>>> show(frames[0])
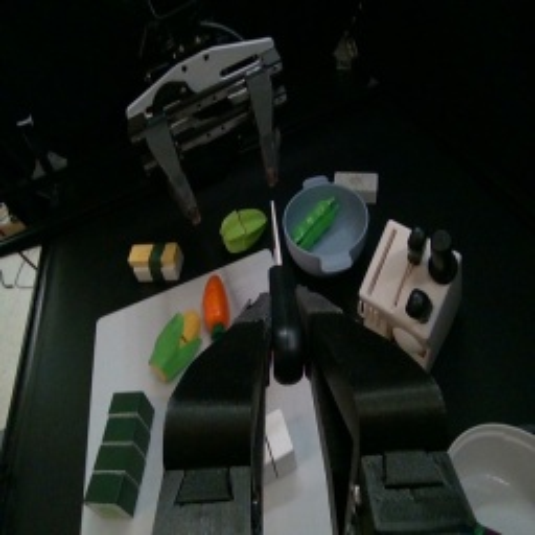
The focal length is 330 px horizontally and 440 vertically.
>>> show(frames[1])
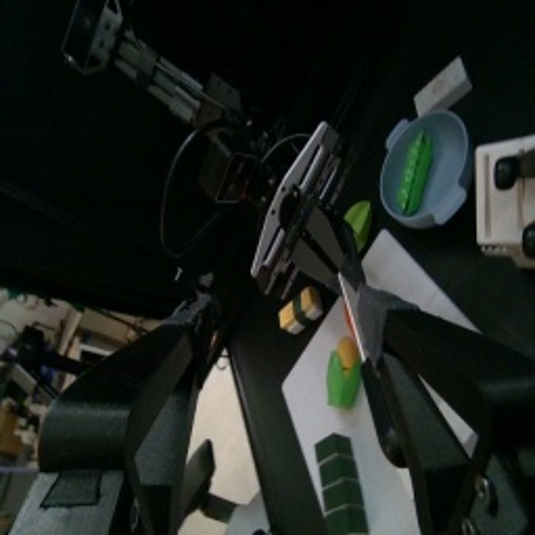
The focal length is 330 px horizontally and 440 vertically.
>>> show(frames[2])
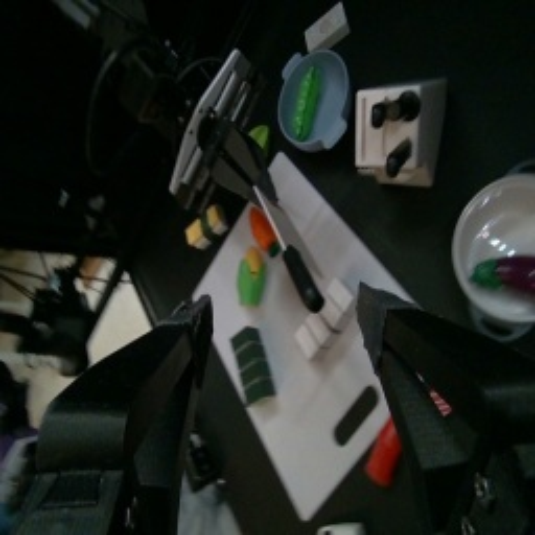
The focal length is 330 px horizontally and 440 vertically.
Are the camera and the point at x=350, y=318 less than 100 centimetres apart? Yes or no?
yes

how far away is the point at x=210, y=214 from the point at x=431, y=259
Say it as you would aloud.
forty centimetres

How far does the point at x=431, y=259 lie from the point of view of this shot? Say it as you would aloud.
forty-four centimetres

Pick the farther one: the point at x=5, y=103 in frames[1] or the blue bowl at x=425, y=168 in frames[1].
the point at x=5, y=103 in frames[1]

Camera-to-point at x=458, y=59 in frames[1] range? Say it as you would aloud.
forty-nine centimetres

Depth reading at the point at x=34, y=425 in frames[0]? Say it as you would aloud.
forty-three centimetres

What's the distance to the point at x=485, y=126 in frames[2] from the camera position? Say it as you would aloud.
forty-three centimetres

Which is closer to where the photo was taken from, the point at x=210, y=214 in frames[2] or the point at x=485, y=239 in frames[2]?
the point at x=485, y=239 in frames[2]

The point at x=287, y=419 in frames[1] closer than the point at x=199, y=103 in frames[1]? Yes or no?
no

